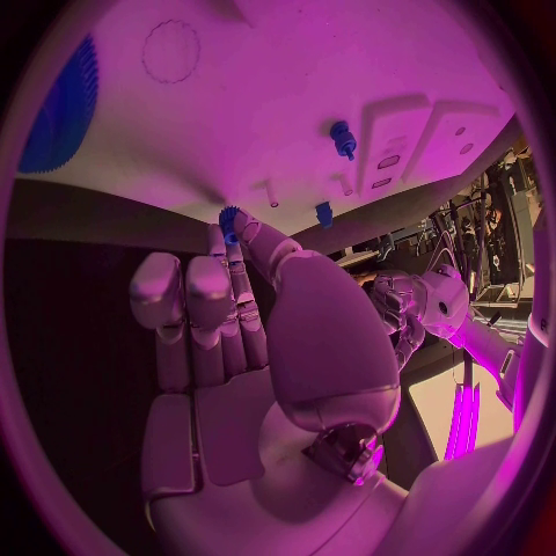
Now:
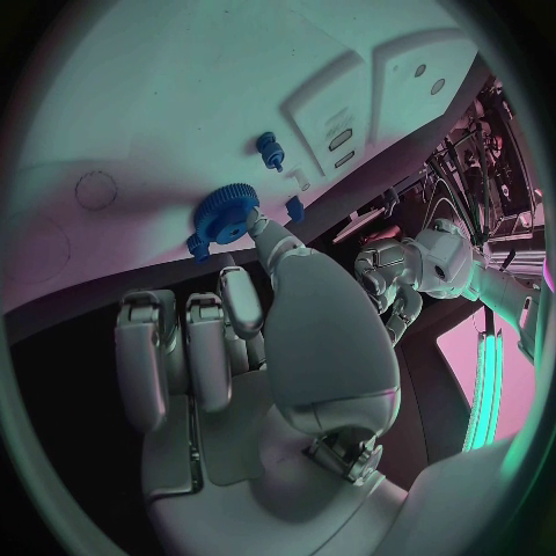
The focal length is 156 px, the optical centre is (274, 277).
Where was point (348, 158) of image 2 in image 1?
[384, 183]
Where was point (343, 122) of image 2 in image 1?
[398, 147]
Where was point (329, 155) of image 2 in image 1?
[374, 172]
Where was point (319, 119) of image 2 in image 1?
[385, 135]
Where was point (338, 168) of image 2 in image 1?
[373, 189]
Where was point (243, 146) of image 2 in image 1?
[322, 123]
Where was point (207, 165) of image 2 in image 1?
[287, 117]
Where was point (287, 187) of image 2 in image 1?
[329, 188]
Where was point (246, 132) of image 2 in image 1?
[332, 110]
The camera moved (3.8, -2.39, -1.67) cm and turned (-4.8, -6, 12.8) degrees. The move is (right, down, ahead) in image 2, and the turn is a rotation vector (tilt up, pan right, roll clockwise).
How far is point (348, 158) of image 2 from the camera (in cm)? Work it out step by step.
Same point in image 1: (384, 183)
Lens distortion: too large to triangulate
Depth ≈ 13.5 cm
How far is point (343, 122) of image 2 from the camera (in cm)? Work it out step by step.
Same point in image 1: (398, 147)
Lens distortion: too large to triangulate
Depth ≈ 8.6 cm
